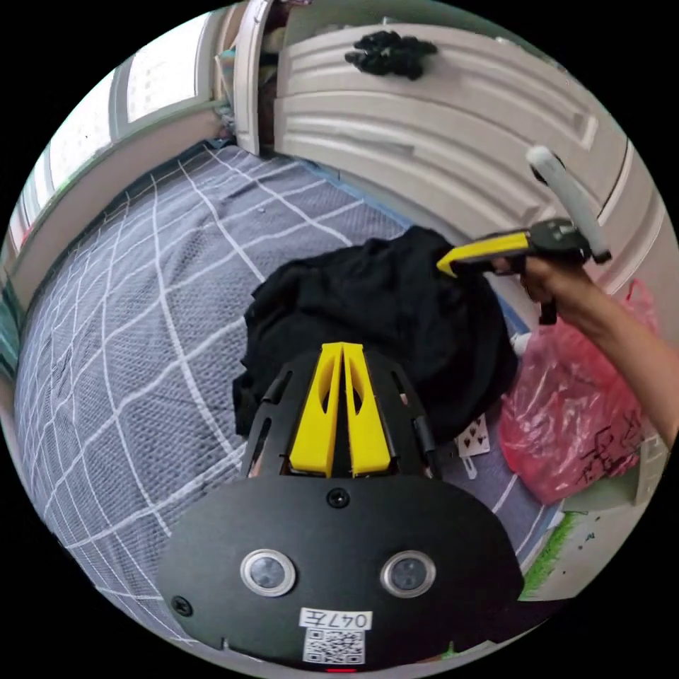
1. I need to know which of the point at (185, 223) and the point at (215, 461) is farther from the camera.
The point at (185, 223).
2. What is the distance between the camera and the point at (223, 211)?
40.5 centimeters.
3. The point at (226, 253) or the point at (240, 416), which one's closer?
The point at (240, 416).
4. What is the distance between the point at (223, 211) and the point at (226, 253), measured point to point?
20.0 centimeters.
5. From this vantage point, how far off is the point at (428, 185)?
28.1 centimeters.
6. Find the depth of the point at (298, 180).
45.8 centimeters.
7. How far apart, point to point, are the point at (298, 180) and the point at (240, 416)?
62.0 centimeters.
